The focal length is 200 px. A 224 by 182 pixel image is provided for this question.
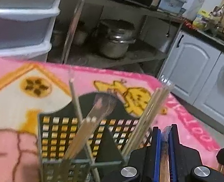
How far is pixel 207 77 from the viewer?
158.7 cm

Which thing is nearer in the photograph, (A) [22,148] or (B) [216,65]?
(A) [22,148]

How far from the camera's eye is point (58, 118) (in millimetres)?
275

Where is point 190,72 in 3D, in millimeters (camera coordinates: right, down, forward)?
(696, -169, 1678)

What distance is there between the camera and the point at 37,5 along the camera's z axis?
0.662 m

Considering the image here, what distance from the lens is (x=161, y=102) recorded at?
30.1cm

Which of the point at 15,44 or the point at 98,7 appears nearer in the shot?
the point at 15,44

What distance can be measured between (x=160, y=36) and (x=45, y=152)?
1.688 metres

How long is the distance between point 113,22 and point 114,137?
998 millimetres

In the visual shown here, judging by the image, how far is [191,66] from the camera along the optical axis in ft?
5.444

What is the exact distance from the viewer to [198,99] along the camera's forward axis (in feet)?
5.566

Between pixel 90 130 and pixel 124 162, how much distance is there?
99mm

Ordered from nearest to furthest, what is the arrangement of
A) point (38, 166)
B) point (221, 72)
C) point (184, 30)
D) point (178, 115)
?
point (38, 166) → point (178, 115) → point (221, 72) → point (184, 30)

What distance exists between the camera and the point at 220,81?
1.517 metres

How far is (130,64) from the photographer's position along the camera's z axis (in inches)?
60.93

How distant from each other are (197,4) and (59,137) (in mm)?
2083

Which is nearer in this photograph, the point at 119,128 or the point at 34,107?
the point at 119,128

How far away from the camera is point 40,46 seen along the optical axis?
0.800m

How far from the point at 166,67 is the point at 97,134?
5.318 ft

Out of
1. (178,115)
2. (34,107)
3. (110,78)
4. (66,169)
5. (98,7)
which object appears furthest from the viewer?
(98,7)

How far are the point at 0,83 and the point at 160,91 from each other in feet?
1.320

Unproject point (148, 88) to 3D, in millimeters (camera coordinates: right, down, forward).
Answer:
(131, -9, 705)

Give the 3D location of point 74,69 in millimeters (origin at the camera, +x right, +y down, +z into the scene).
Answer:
(-124, -70, 649)
